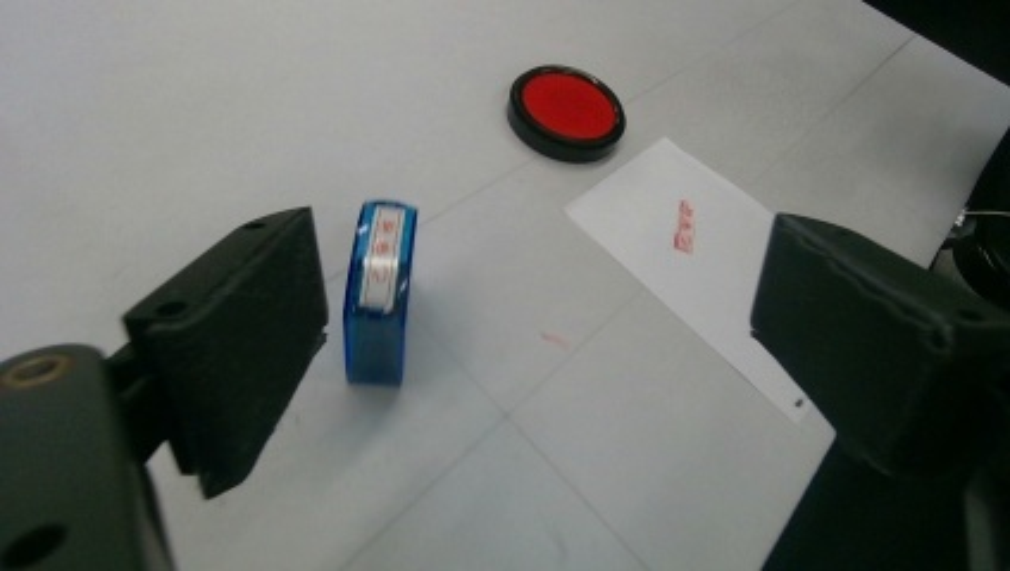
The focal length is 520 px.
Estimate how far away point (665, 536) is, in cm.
19.2
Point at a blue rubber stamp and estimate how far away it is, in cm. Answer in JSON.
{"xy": [377, 293], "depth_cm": 15.9}
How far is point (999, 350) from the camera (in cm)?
6.1
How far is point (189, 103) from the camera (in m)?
0.25
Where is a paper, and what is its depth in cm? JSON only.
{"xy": [682, 227], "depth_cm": 28.0}
